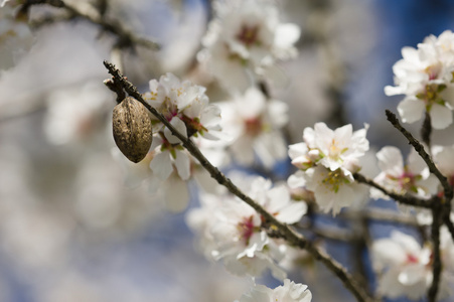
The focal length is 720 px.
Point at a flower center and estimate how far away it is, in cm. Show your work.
Pixel: (247, 229)
Edges: (245, 243), (249, 216)
Size in pixels = √((249 - 245)² + (243 - 216)²) = 27 px
Actual size ≈ 1.4 cm
Distance from the camera = focal length · actual size / size in pixels = 720 · 1.4 / 27 = 37.3 cm
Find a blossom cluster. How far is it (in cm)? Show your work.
Pixel: (245, 228)
Edges: (200, 243), (306, 207)
Size in pixels = √((306 - 200)² + (243 - 207)²) = 112 px
Actual size ≈ 6.1 cm
Distance from the camera = focal length · actual size / size in pixels = 720 · 6.1 / 112 = 39.2 cm
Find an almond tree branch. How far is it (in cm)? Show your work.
Pixel: (392, 194)
Edges: (353, 176), (430, 207)
Size in pixels = √((430 - 353)² + (207 - 176)²) = 83 px
Actual size ≈ 4.4 cm
Distance from the camera = focal length · actual size / size in pixels = 720 · 4.4 / 83 = 38.2 cm
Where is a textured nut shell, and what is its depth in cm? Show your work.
Pixel: (132, 129)
Edges: (127, 98), (137, 161)
Size in pixels = √((137 - 127)² + (161 - 98)²) = 64 px
Actual size ≈ 3.0 cm
Distance from the camera = focal length · actual size / size in pixels = 720 · 3.0 / 64 = 33.8 cm
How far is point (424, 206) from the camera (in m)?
0.383
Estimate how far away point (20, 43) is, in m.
0.420
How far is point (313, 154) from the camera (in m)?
0.371
